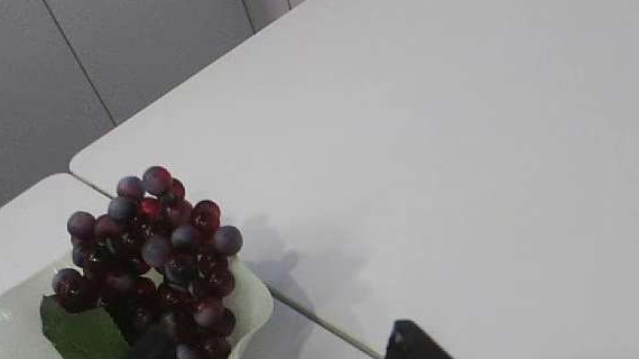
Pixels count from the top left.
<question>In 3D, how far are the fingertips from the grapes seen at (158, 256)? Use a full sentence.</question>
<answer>The gap between the jaw tips and the grapes seen at (158, 256) is about 22.2cm.</answer>
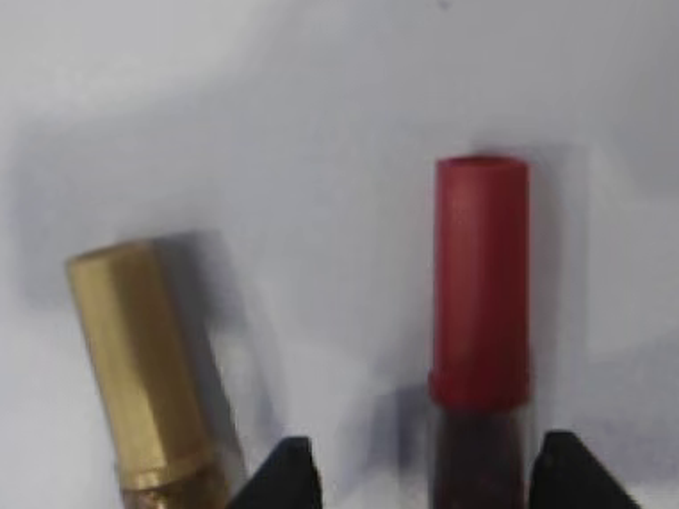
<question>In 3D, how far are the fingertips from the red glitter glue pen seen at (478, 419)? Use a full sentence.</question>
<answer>The gap between the jaw tips and the red glitter glue pen seen at (478, 419) is about 1.4cm.</answer>
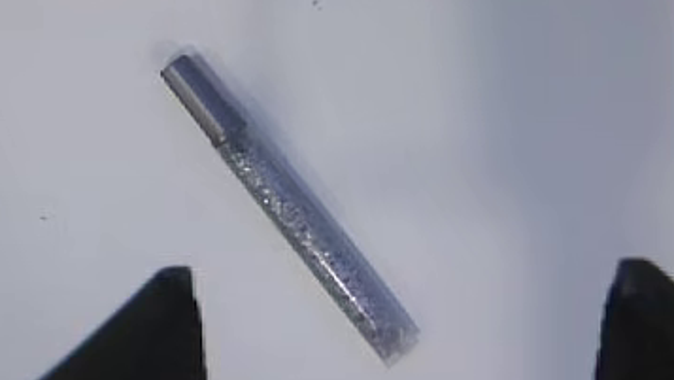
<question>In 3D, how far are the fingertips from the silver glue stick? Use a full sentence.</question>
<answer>The gap between the jaw tips and the silver glue stick is about 20.2cm.</answer>
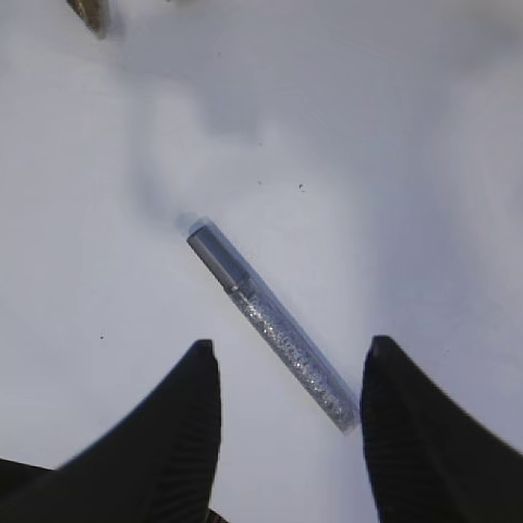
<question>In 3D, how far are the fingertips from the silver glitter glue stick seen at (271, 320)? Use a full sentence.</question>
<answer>The gap between the jaw tips and the silver glitter glue stick seen at (271, 320) is about 13.4cm.</answer>
